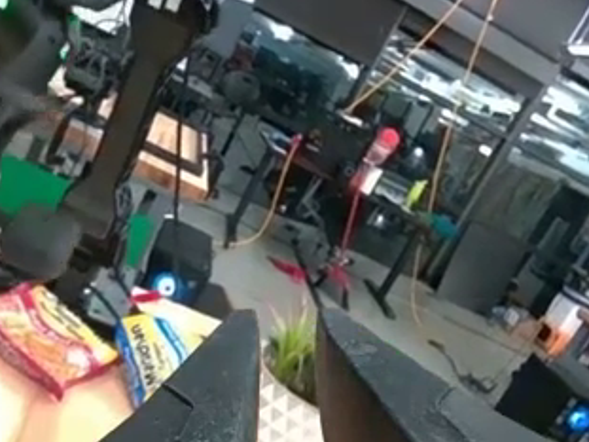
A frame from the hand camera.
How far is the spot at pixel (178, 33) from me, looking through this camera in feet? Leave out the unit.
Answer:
2.0
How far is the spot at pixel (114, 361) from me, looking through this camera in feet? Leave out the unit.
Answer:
2.2
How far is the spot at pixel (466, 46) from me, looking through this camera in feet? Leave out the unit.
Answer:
16.3
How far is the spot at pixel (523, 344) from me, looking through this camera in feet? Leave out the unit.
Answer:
17.3
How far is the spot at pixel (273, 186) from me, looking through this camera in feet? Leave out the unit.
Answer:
15.9
